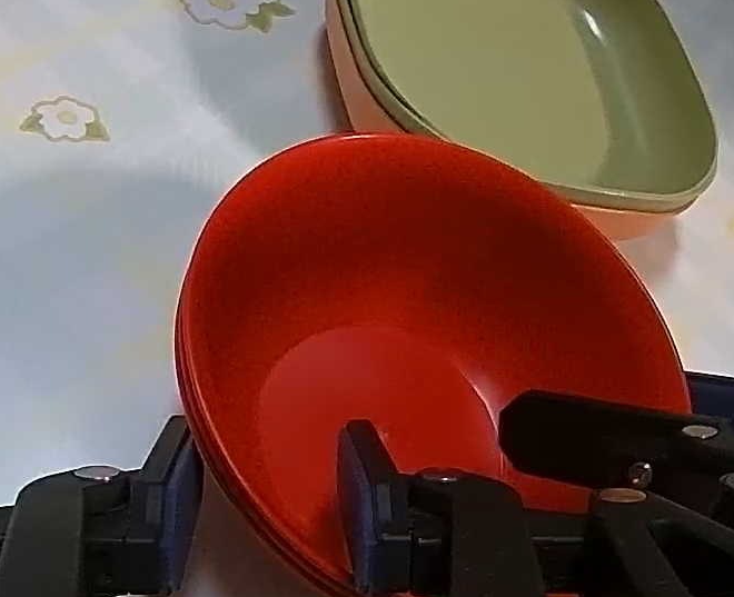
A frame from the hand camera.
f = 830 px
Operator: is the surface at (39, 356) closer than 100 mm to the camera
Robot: No
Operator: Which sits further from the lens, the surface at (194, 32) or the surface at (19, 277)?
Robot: The surface at (194, 32)
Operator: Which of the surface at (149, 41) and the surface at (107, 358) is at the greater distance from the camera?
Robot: The surface at (149, 41)
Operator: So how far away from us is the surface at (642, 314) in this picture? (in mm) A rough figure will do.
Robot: Roughly 184 mm
